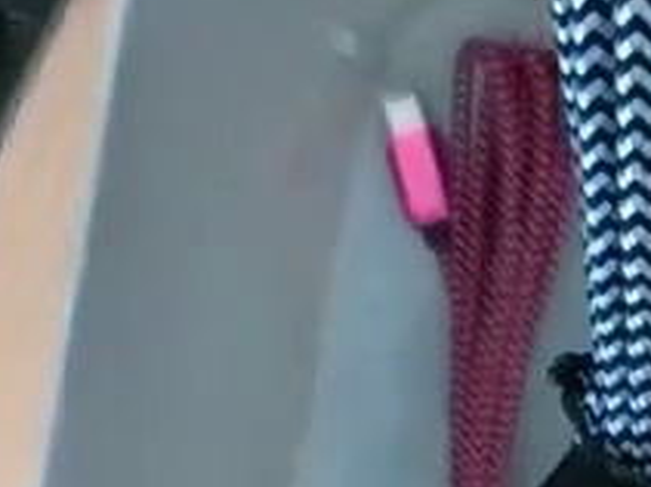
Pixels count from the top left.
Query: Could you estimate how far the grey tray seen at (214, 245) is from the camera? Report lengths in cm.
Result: 18.5 centimetres
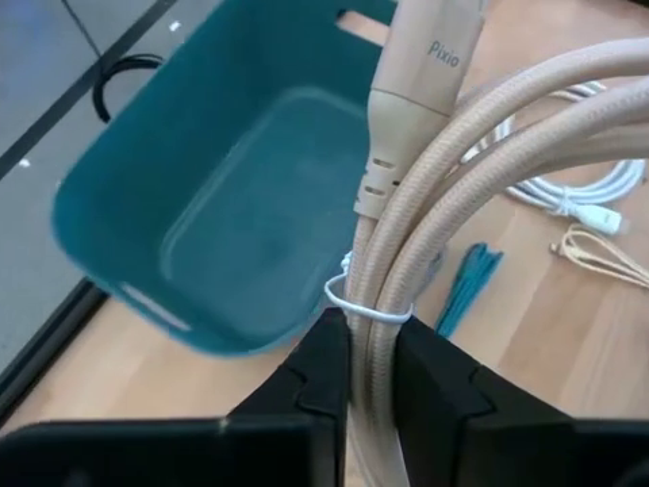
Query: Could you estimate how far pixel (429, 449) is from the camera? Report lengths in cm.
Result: 7.4 centimetres
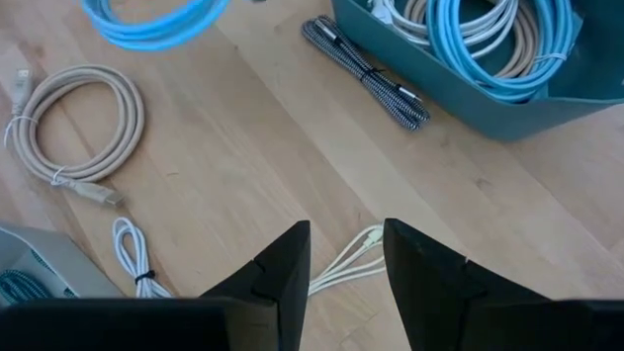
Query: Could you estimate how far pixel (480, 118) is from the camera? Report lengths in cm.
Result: 27.6 centimetres
